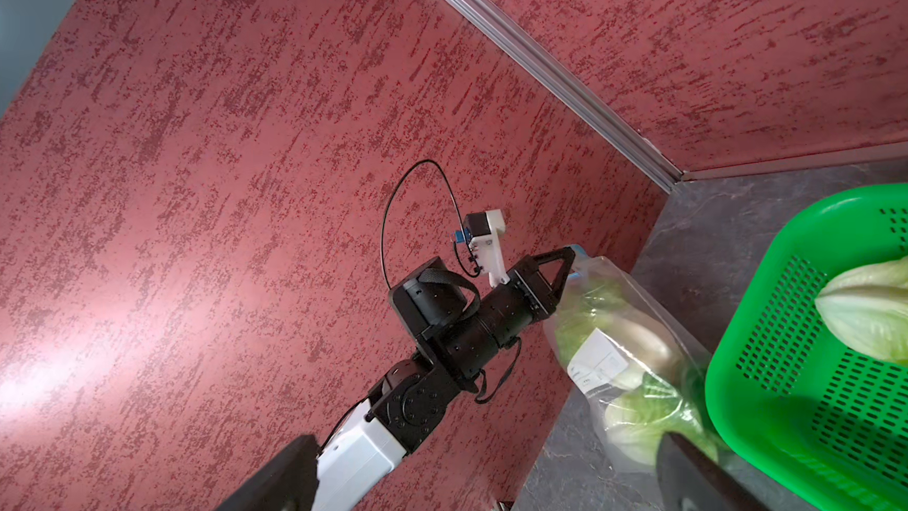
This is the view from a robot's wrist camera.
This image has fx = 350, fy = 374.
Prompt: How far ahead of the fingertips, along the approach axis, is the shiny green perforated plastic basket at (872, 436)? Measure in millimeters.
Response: 158 mm.

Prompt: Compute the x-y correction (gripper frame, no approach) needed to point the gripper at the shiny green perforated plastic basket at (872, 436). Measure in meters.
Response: 0.354 m to the right, 0.191 m down.

